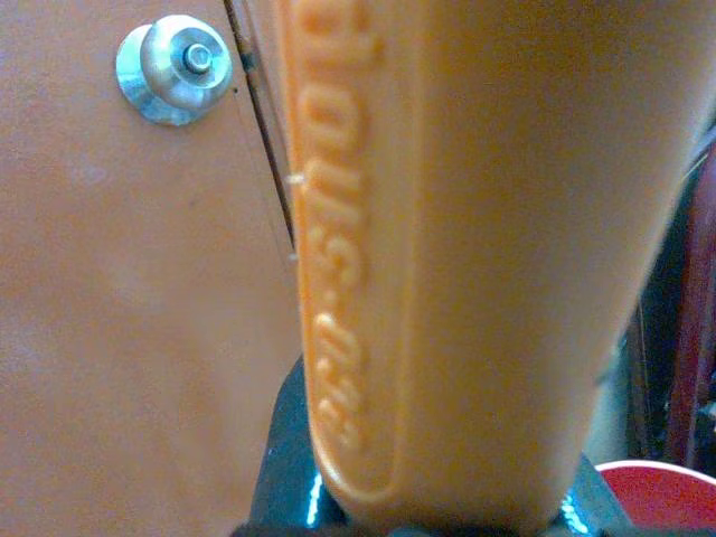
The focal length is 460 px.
Judging by eye, the point at (x=104, y=246) is 32.7 cm from the camera.
Judging by eye, the point at (x=27, y=322) is 31.1 cm from the camera.
Judging by eye, the point at (x=298, y=431) is 7.3 cm from the camera.
Judging by eye, the point at (x=103, y=154) is 31.4 cm from the camera.
